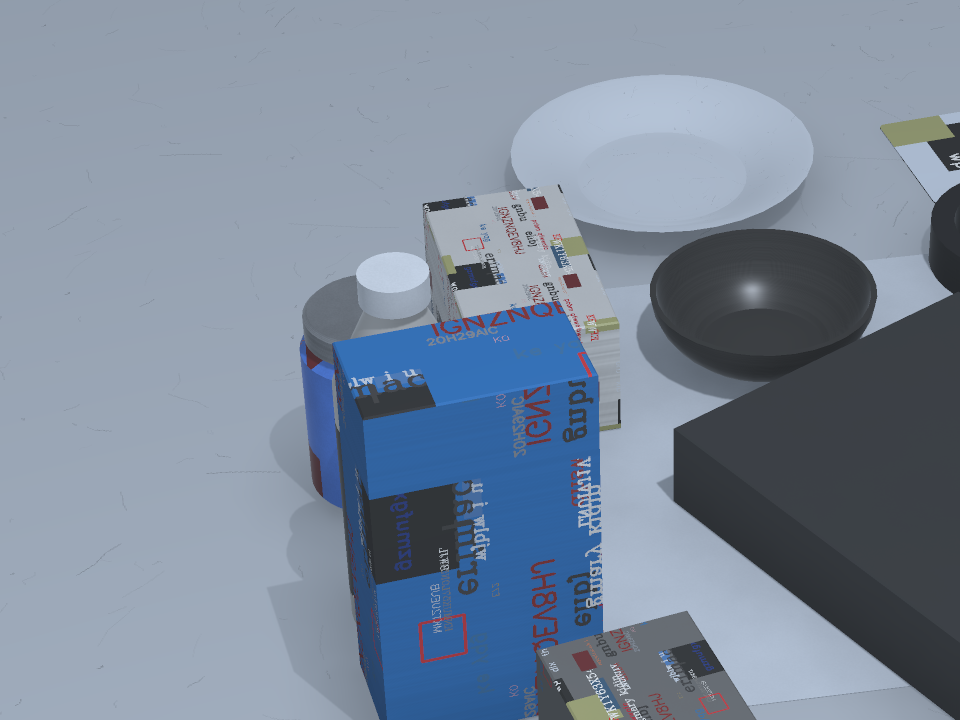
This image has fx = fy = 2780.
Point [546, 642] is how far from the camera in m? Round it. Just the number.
1.2

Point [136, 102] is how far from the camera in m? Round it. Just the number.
1.6

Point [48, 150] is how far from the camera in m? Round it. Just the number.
1.6

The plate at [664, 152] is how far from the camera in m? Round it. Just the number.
1.5

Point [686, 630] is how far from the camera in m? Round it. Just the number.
1.1

